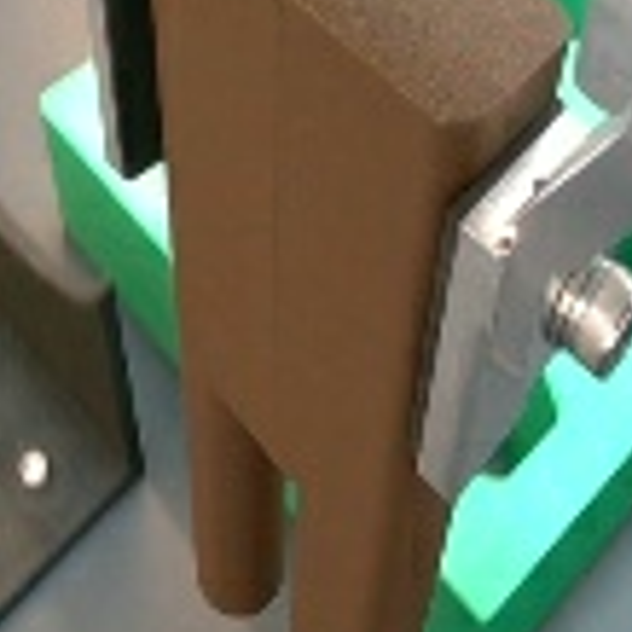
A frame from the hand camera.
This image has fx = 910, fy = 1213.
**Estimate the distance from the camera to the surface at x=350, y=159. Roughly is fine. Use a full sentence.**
The estimated depth of the surface at x=350, y=159 from the camera is 5 inches.

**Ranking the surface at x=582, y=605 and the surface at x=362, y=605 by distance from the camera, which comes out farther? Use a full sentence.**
In terms of distance to the camera, between the surface at x=582, y=605 and the surface at x=362, y=605 the larger belongs to the surface at x=582, y=605.

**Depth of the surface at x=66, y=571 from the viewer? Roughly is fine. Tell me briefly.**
The depth of the surface at x=66, y=571 is 12 inches.

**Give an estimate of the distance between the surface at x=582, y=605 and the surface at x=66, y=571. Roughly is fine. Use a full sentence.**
The direct distance between the surface at x=582, y=605 and the surface at x=66, y=571 works out to 7 inches.

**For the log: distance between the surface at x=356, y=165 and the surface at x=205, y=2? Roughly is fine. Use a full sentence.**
The surface at x=205, y=2 lies at a distance from the surface at x=356, y=165 of about 1 inch.

